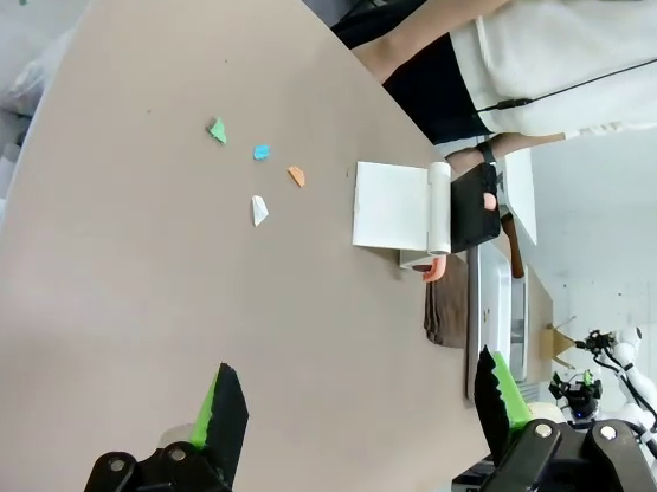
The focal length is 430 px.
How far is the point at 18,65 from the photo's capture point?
809mm

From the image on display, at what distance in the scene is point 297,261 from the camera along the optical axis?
39.7 cm

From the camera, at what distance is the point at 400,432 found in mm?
540

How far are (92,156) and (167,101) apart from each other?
76 millimetres

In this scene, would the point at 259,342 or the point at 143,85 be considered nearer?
the point at 143,85

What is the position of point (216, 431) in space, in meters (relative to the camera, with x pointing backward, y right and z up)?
(-0.107, -0.031, -0.050)

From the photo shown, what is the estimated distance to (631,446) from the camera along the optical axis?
0.242 feet

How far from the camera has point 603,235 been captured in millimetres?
3477

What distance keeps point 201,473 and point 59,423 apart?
18.2 centimetres

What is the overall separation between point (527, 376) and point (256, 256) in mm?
2262

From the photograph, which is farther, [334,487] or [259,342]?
[334,487]

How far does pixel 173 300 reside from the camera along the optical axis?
0.928 ft

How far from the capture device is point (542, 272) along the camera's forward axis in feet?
12.465

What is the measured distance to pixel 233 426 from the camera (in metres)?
0.119

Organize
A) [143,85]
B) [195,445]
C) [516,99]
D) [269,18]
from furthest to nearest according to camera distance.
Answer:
[516,99] → [269,18] → [143,85] → [195,445]

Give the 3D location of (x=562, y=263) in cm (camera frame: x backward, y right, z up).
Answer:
(-368.8, 225.1, -15.1)

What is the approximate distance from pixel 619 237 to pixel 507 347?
10.594 ft

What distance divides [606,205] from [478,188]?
13.103 ft

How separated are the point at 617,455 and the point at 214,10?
39.7cm

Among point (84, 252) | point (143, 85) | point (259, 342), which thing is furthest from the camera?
point (259, 342)

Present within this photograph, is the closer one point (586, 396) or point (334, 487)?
point (334, 487)

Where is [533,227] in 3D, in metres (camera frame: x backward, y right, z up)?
(-1.762, 0.914, 0.088)

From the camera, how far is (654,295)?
3039mm
